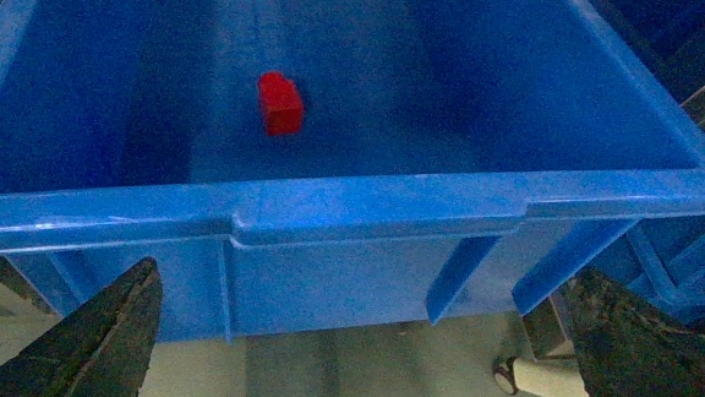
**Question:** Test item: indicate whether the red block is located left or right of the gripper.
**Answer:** Left.

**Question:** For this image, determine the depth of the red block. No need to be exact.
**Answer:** ~43 centimeters.

